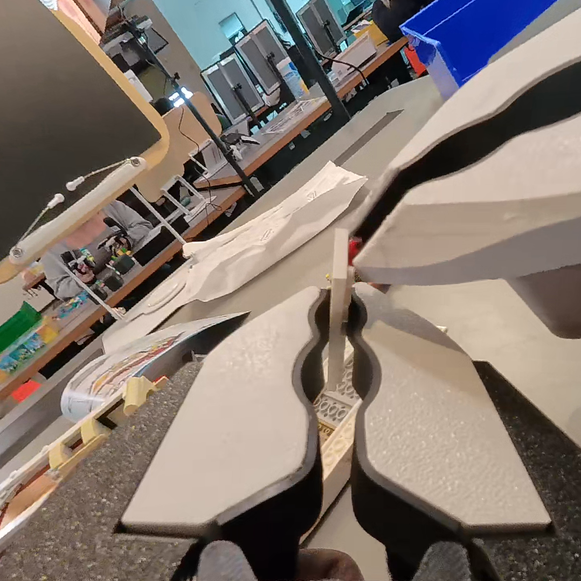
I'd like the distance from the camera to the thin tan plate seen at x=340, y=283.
about 11.1 cm
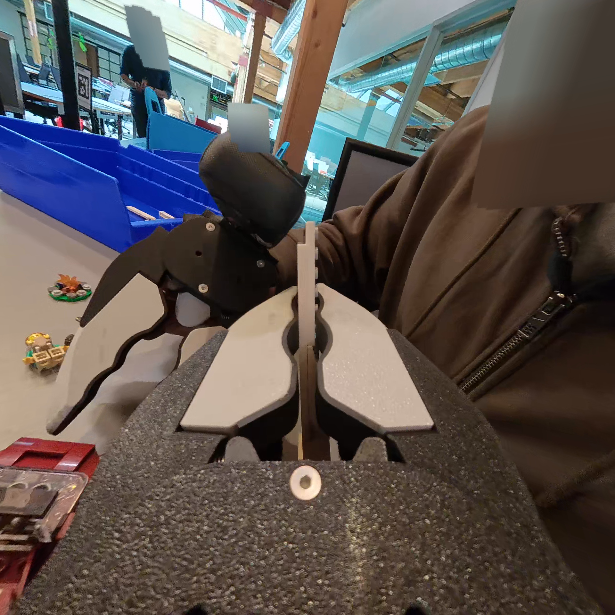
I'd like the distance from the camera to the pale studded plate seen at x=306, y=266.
about 9.7 cm
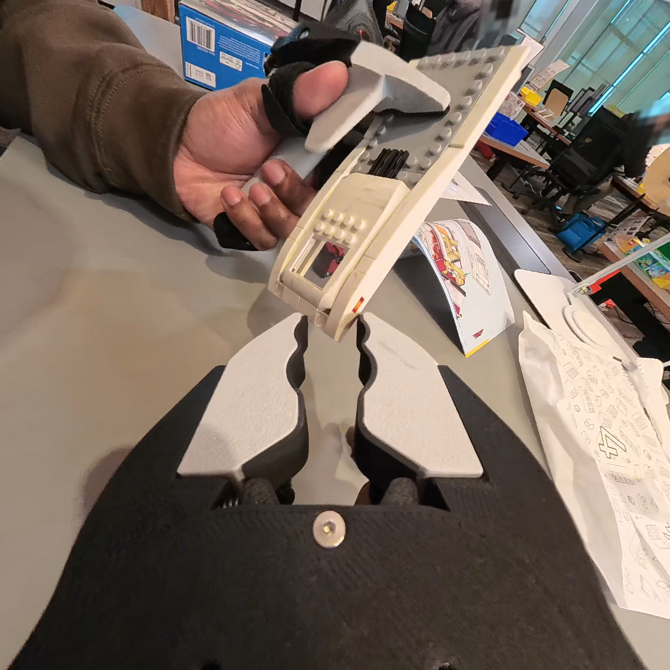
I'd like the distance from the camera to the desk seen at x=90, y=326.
about 17.6 cm
